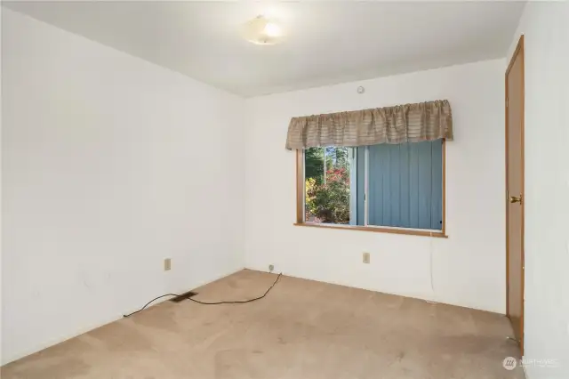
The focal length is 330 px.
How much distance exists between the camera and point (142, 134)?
2980 millimetres

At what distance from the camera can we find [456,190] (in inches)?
121

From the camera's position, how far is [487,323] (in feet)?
8.80

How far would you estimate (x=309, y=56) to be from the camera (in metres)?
2.86

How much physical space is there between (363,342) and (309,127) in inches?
91.4

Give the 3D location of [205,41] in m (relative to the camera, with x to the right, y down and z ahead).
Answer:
(-0.62, -1.16, 2.56)

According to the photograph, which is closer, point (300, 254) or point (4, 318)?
point (4, 318)

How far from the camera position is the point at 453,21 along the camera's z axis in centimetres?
224

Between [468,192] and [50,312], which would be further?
[468,192]

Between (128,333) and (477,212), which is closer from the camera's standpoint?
(128,333)

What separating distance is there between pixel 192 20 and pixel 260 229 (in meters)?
2.63

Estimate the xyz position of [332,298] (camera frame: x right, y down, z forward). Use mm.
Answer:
(483, 1087, 3266)

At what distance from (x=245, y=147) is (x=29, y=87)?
2.43 meters

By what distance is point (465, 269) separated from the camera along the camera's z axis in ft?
9.99

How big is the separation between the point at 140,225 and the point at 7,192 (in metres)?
1.04

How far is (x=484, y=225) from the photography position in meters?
2.95

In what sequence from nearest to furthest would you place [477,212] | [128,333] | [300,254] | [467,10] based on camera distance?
[467,10] → [128,333] → [477,212] → [300,254]

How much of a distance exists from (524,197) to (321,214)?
2576mm

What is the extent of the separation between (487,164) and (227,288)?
2841mm

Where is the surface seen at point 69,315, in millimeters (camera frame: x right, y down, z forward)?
(-1598, 936, 2436)

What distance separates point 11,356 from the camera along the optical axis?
2111 mm

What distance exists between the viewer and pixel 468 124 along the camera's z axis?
3.01 metres

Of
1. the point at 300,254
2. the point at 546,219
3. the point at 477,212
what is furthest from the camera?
the point at 300,254
